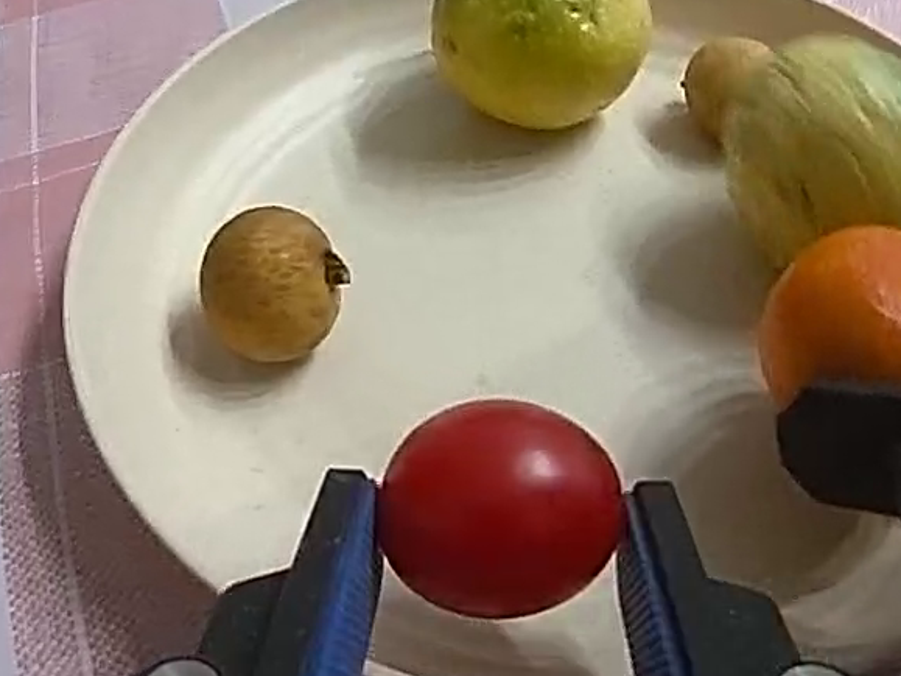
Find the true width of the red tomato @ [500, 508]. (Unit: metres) 0.030 m
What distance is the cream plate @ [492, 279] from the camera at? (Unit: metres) 0.193 m
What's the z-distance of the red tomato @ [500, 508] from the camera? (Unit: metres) 0.109 m
